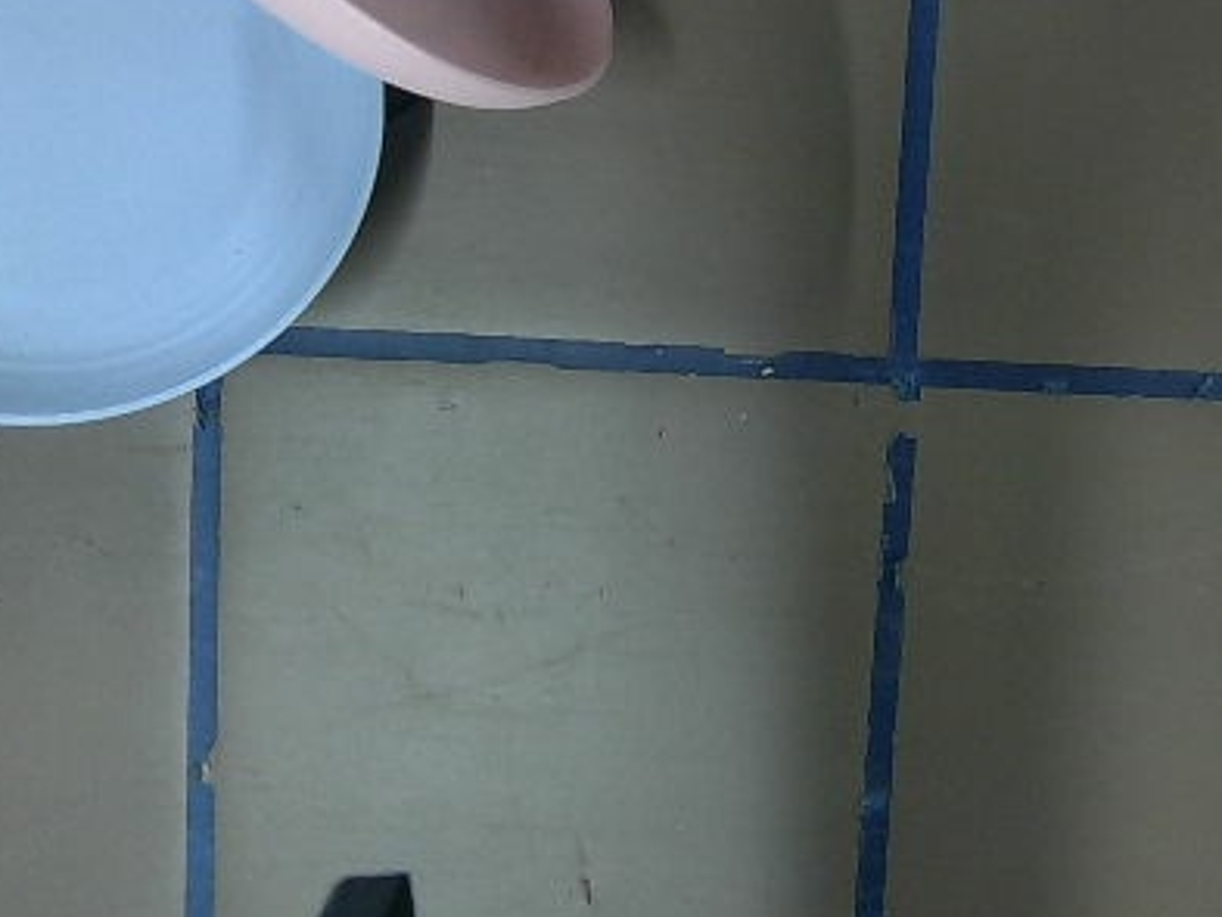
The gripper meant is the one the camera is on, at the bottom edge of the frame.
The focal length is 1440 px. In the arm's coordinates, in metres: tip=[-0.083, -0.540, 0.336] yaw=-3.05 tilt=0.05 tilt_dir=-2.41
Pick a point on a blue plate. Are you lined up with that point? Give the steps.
Blue plate: at (26, 88)
Spot straight below the gripper: (734, 470)
Gap right in the image: about -0.228 m
Gap up in the image: about 0.135 m
Image right, in the arm's axes = (cos(yaw), sin(yaw)) = (cos(-3.05), sin(-3.05)) = (-0.996, -0.091)
Image up, in the arm's axes = (-sin(yaw), cos(yaw)) = (0.091, -0.996)
Move = gap right * image right + gap up * image up = -0.228 * (-0.996, -0.091) + 0.135 * (0.091, -0.996) = (0.239, -0.114) m
Goal = tip + move = (-0.083, -0.540) + (0.239, -0.114) = (0.156, -0.654) m
Length of the move = sqrt(0.239^2 + (-0.114)^2) = 0.265 m
Lined up (within 0.02 m)? 0.265 >= 0.02, so no
